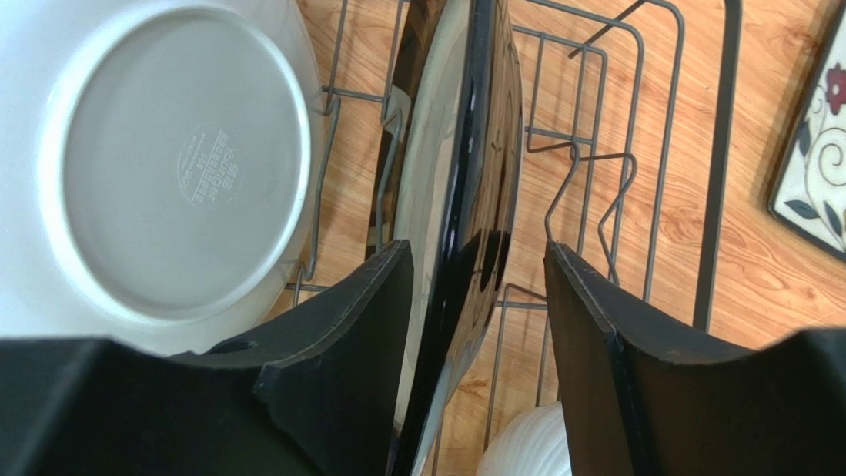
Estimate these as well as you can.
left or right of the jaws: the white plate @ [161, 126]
left
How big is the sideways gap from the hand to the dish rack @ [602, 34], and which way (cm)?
right 7.7 centimeters
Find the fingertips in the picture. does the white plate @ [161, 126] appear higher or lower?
higher
